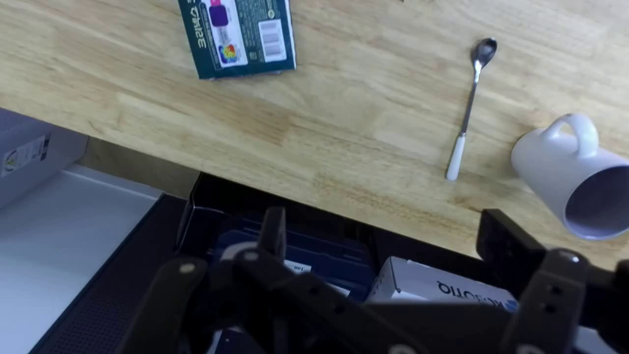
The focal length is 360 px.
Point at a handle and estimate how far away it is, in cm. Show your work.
Location: (457, 154)
Endpoints: (450, 180), (462, 135)
Span in the image = sqrt((462 - 450)^2 + (180 - 135)^2) = 47 px
True span ≈ 6.1 cm
Distance from the camera = focal length * true span / span in the image = 360 * 6.1 / 47 = 46.7 cm
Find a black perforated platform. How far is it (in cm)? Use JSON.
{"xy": [88, 330], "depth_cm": 79.4}
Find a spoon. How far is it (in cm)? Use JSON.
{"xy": [483, 52], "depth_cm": 39.0}
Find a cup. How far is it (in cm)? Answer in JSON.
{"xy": [575, 173], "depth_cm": 34.6}
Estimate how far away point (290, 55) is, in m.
0.390
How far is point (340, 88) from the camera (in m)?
0.427
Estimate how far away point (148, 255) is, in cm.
102.0
